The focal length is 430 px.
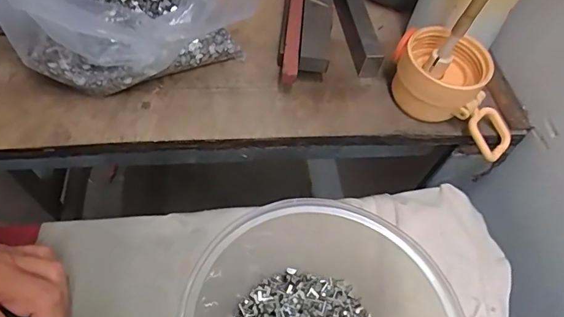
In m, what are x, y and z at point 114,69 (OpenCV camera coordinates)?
(-0.128, -0.068, 0.319)

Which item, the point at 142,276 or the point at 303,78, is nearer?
the point at 142,276

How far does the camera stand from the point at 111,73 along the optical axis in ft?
1.05

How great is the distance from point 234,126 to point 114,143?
0.295 feet

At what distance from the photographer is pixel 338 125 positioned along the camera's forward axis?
34.8cm

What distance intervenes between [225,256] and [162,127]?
0.358ft

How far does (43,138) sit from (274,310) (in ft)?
0.67

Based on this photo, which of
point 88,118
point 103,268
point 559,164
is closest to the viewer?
point 103,268

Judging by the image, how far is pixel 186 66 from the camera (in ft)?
1.15

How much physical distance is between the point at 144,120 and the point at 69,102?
64mm

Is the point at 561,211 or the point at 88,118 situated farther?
the point at 561,211

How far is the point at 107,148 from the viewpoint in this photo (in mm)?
314

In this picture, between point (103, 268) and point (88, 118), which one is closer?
point (103, 268)

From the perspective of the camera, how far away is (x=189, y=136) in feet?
1.06

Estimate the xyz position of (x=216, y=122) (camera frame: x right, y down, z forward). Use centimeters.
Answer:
(-5.1, -2.8, 33.1)

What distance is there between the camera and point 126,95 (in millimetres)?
336

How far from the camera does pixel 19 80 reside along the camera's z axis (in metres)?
0.33

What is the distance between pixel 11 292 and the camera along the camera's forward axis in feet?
0.77

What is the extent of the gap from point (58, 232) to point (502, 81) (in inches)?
15.14

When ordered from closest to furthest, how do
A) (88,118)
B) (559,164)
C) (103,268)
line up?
1. (103,268)
2. (88,118)
3. (559,164)

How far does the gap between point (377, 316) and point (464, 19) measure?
0.21m

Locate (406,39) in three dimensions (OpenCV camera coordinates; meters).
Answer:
(0.097, -0.093, 0.342)

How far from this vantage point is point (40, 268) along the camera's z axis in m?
0.25
